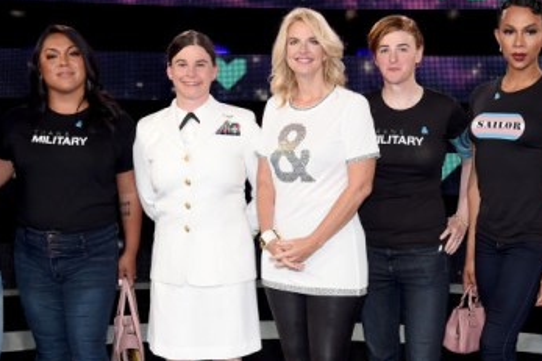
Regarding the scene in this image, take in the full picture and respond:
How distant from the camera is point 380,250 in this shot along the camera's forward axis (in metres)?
3.23

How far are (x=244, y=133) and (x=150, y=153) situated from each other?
0.36 m

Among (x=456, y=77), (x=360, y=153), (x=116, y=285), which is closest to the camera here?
(x=360, y=153)

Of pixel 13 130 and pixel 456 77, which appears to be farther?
pixel 456 77

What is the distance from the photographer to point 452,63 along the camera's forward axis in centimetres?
942

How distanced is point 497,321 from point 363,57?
677 centimetres

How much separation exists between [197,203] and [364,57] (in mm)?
6760

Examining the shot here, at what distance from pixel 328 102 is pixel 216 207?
579mm

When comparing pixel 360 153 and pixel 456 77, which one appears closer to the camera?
pixel 360 153

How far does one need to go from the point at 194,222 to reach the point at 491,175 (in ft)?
3.58

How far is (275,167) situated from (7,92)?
262 inches

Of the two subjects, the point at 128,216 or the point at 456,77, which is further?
the point at 456,77

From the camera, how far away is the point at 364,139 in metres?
2.96

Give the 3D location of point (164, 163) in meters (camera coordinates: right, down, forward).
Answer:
(-0.39, -0.06, 3.21)

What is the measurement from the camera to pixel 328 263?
119 inches

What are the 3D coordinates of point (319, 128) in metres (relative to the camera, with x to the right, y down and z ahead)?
(0.17, -0.17, 2.97)

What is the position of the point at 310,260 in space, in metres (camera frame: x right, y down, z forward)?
(0.14, 0.28, 3.03)

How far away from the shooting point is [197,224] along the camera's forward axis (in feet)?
10.5

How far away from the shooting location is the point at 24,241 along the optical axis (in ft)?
11.2

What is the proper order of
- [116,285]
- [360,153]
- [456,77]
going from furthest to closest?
[456,77]
[116,285]
[360,153]

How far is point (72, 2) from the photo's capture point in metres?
9.38

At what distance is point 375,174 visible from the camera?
128 inches

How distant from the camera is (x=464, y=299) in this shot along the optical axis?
337cm
